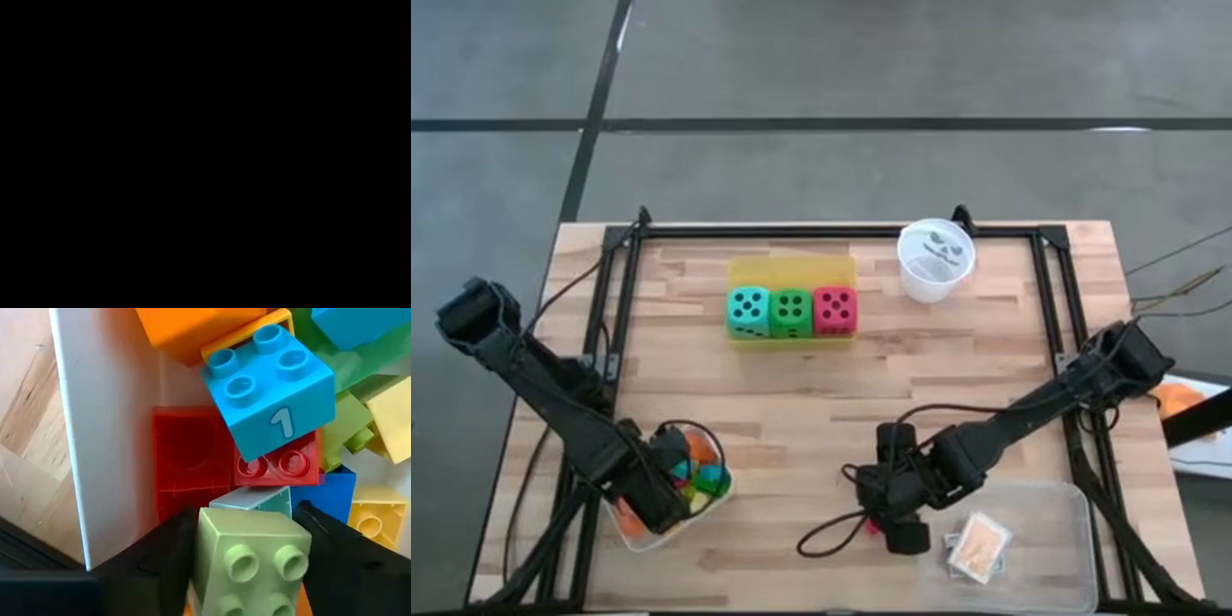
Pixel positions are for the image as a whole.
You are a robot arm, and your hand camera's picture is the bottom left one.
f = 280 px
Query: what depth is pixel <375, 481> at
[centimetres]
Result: roughly 15.1 cm
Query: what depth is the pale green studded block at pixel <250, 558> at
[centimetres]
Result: roughly 7.5 cm
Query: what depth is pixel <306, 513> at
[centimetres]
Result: roughly 9.0 cm
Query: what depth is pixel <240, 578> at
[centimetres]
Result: roughly 7.3 cm
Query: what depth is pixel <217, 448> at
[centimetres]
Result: roughly 12.3 cm
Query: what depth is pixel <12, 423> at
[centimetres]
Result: roughly 15.6 cm
